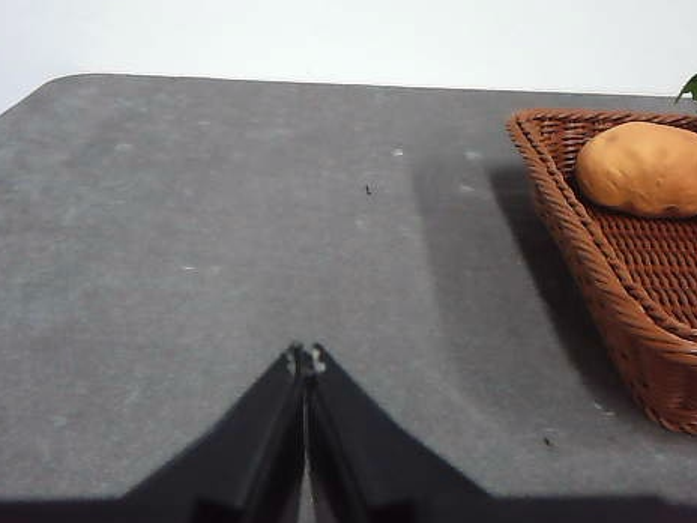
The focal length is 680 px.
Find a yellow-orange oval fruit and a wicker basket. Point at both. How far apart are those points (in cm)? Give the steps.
Yellow-orange oval fruit: pixel (643, 169), depth ≈ 43.2 cm
Wicker basket: pixel (679, 292), depth ≈ 38.0 cm
Offset in the image plane ≈ 7.3 cm
Depth offset = 43.2 - 38.0 = 5.2 cm
Total distance = √(offset in the image plane² + depth offset²) = √(7.3² + 5.2²) = 9.0 cm
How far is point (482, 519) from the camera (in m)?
0.055
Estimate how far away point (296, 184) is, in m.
0.511
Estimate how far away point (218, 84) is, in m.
0.726
